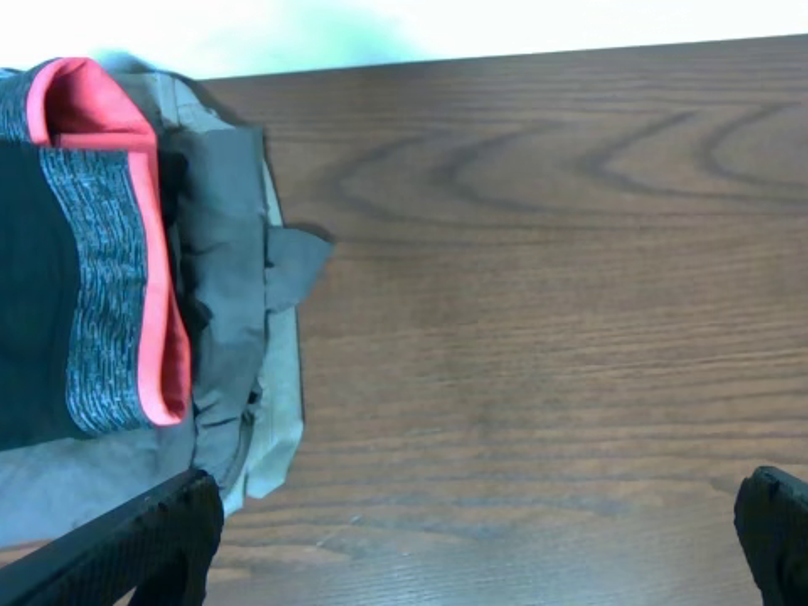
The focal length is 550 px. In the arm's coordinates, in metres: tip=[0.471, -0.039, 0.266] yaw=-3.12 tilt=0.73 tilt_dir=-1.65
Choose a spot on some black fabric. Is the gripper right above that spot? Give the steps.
Black fabric: at (9, 253)
Spot straight below the gripper: (444, 468)
Offset right in the picture: about -0.223 m
Offset up in the picture: about 0.103 m
Picture right, in the arm's axes = (cos(yaw), sin(yaw)) = (cos(-3.12), sin(-3.12)) = (-1.000, -0.022)
Picture up, in the arm's axes = (-sin(yaw), cos(yaw)) = (0.022, -1.000)
Move = offset right * picture right + offset up * picture up = -0.223 * (-1.000, -0.022) + 0.103 * (0.022, -1.000) = (0.225, -0.098) m
Target = tip + move = (0.471, -0.039) + (0.225, -0.098) = (0.696, -0.137) m
Distance to move = sqrt(0.225^2 + (-0.098)^2) = 0.245 m
Lined up (within 0.02 m)? 0.245 >= 0.02, so no
